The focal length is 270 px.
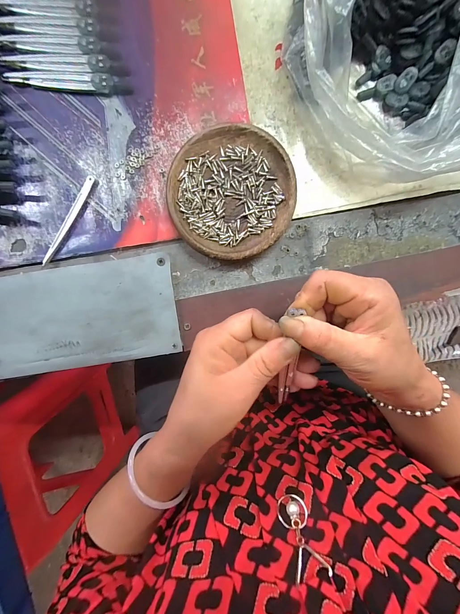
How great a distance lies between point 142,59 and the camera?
24.6cm

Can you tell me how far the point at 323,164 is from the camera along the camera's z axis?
26.1 cm

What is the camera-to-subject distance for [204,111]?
251 millimetres

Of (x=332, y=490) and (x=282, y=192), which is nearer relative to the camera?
(x=332, y=490)

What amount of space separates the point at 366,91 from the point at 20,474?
734 mm

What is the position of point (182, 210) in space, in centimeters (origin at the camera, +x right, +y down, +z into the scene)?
(-4.3, -8.6, 24.5)

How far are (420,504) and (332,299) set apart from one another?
15.5 centimetres

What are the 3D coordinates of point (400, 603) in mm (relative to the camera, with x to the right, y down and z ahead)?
(96, 167, 154)

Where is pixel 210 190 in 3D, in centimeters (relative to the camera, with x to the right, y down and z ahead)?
(-1.8, -10.7, 25.1)

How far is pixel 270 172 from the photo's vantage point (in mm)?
251

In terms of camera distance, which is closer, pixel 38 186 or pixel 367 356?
pixel 367 356

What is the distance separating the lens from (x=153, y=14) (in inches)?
9.58

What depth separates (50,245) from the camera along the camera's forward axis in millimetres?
254

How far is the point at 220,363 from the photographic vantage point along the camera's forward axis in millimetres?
199

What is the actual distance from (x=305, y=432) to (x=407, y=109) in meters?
0.315

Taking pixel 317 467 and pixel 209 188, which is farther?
pixel 209 188

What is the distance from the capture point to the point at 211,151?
0.247 m

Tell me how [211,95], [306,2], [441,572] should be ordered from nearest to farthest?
[441,572], [306,2], [211,95]

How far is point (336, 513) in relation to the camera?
0.647 ft

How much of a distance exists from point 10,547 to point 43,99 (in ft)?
2.047

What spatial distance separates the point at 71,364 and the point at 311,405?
0.818 ft

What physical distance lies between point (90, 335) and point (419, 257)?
33.0 centimetres

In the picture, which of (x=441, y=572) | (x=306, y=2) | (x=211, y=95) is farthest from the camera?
(x=211, y=95)
